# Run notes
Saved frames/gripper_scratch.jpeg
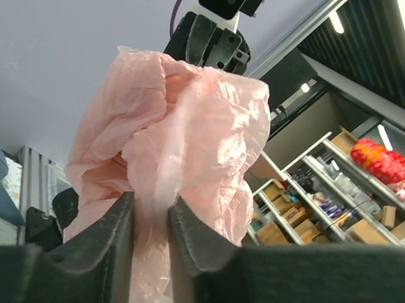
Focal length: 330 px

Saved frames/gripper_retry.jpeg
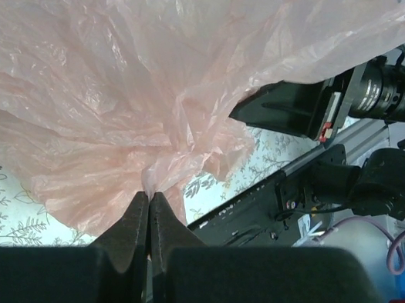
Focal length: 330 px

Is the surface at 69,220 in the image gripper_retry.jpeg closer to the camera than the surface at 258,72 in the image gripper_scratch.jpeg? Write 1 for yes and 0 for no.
1
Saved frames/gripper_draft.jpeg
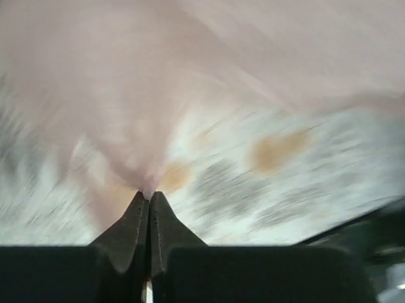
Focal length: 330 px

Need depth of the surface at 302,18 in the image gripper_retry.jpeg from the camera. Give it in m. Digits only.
0.208
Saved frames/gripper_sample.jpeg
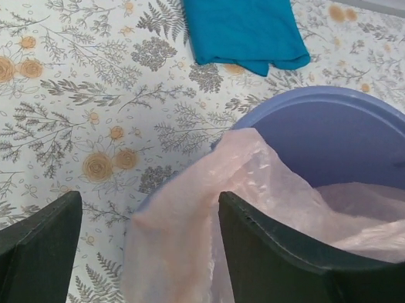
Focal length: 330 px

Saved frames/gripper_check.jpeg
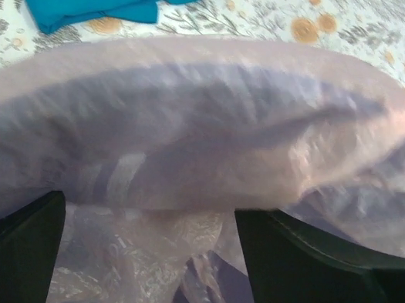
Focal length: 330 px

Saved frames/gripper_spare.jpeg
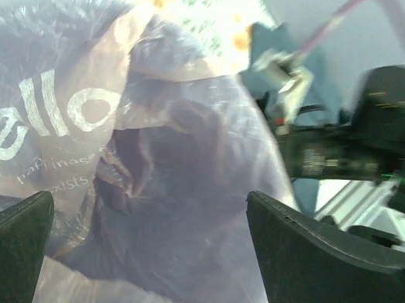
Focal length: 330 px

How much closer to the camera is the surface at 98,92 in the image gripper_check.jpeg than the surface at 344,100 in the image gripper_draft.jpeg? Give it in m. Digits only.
0.314
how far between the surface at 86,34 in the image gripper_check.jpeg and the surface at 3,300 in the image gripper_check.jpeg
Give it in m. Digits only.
0.325
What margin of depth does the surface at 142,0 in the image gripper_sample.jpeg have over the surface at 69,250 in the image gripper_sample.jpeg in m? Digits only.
0.398
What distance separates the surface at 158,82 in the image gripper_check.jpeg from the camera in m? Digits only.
0.082
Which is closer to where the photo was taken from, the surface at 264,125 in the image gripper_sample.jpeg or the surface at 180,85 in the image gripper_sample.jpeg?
surface at 264,125 in the image gripper_sample.jpeg
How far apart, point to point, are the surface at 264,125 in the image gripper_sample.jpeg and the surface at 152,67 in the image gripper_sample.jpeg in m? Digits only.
0.315
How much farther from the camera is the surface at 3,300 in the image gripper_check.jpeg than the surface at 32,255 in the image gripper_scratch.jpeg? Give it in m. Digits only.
0.051
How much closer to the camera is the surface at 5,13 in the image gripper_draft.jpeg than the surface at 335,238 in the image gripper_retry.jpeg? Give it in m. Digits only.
0.408
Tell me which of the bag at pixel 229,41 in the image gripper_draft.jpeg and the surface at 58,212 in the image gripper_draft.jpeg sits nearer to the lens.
surface at 58,212 in the image gripper_draft.jpeg
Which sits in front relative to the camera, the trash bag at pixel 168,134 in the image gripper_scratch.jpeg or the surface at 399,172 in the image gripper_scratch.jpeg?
trash bag at pixel 168,134 in the image gripper_scratch.jpeg
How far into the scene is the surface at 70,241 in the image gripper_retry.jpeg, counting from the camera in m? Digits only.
0.293
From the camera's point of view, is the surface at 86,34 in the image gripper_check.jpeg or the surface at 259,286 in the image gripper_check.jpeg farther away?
surface at 86,34 in the image gripper_check.jpeg
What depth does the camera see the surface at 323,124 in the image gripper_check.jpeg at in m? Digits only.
0.101
